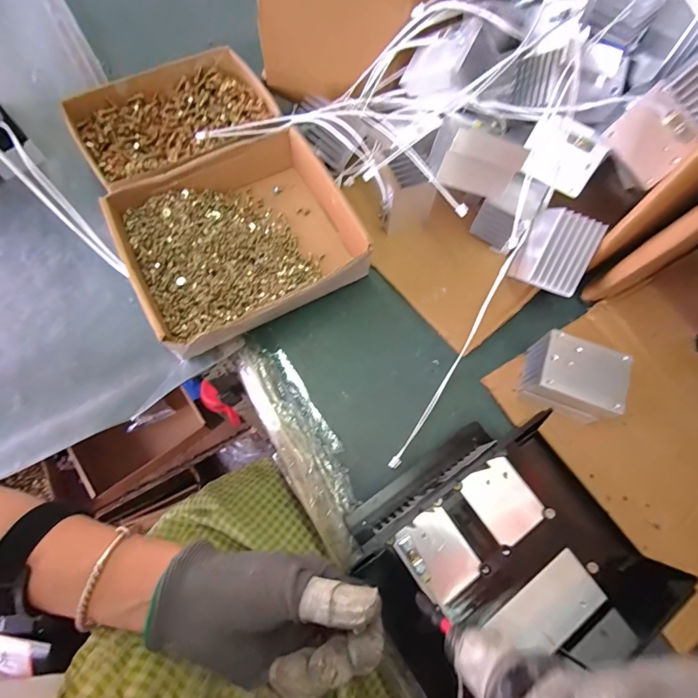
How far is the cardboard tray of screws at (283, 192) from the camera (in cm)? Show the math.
Endpoints: (132, 288), (343, 194)
Actual size ≈ 23.6 cm
Size in the image = √((343 - 132)² + (288 - 194)²) = 231 px
Focal length ≈ 390 px
Distance = focal length · actual size / size in the image = 390 · 23.6 / 231 = 39.8 cm
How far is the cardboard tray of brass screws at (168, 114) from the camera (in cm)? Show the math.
Endpoints: (79, 149), (261, 82)
Actual size ≈ 22.2 cm
Size in the image = √((261 - 79)² + (149 - 82)²) = 194 px
Distance = focal length · actual size / size in the image = 390 · 22.2 / 194 = 44.6 cm
